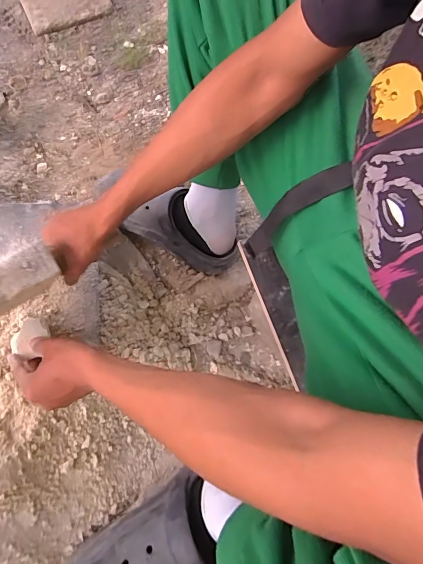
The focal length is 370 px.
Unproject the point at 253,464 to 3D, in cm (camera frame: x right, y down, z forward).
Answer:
(1.9, 10.2, 26.2)

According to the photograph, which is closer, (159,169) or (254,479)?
(254,479)

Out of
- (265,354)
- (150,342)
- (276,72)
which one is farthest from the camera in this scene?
(265,354)

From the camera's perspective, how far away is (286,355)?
553 mm

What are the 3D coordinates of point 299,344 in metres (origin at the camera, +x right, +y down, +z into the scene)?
(0.103, 0.068, 0.549)

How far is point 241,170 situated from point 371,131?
8.63 inches

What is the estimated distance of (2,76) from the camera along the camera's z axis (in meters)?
0.66

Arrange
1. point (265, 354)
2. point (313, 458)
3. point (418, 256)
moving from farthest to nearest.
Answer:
point (265, 354)
point (418, 256)
point (313, 458)

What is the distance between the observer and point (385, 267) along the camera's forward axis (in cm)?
29.4

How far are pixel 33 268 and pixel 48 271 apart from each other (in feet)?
0.06

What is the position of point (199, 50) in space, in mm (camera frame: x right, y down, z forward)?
(-13, -271, 390)

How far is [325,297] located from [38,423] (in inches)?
14.65

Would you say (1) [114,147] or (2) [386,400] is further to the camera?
(1) [114,147]

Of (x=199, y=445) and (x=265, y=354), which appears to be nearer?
(x=199, y=445)

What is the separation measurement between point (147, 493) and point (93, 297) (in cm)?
25.9

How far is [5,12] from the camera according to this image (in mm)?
699

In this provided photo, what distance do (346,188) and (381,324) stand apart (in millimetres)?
126

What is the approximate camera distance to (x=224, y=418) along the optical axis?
0.945 ft

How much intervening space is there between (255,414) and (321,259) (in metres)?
0.18

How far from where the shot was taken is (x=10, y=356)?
0.48m

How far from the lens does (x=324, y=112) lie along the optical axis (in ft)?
1.22

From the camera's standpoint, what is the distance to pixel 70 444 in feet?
1.64

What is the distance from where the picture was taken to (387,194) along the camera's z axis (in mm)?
287
